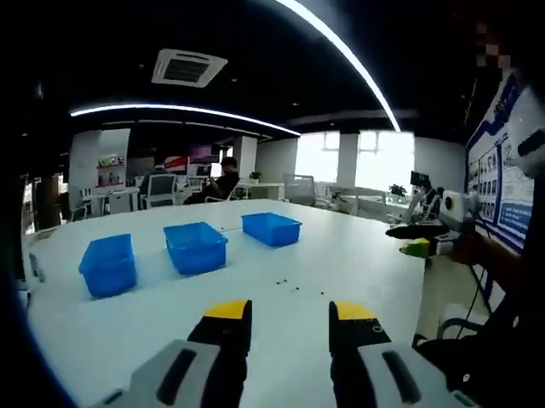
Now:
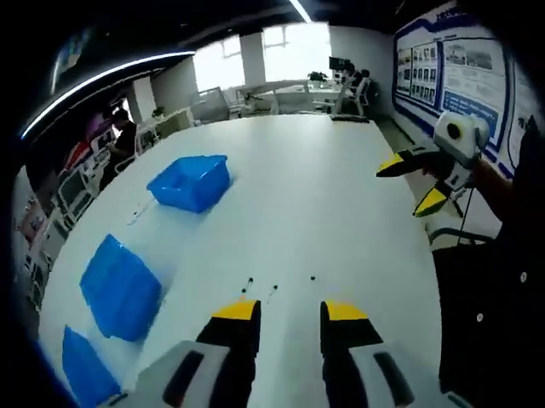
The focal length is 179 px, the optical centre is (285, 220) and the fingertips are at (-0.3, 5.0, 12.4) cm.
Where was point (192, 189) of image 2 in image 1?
[272, 229]
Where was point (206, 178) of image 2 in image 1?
[284, 227]
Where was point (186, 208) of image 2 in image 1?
[262, 240]
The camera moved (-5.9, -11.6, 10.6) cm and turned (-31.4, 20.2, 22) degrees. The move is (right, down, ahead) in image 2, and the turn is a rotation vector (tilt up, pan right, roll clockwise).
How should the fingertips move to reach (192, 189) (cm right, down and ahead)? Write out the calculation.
Match in image 1: (272, 229)
Lens distortion: too large to triangulate
Estimated depth ~ 26.1 cm
Right of the camera ~ -15.2 cm
Down from the camera ~ -5.2 cm
Offset = (right, down, depth) - fingertips = (-15.2, -5.2, 26.1) - (-0.3, 5.0, 12.4) = (-14.9, -10.2, 13.7) cm
Would the fingertips close on that exact spot? no
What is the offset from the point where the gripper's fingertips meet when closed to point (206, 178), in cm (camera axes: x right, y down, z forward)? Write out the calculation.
Match in image 1: (284, 227)
Lens distortion: too large to triangulate
Estimated depth ~ 28.6 cm
Right of the camera ~ -13.8 cm
Down from the camera ~ -7.5 cm
Offset = (right, down, depth) - fingertips = (-13.8, -7.5, 28.6) - (-0.3, 5.0, 12.4) = (-13.5, -12.5, 16.2) cm
Would the fingertips close on that exact spot? no
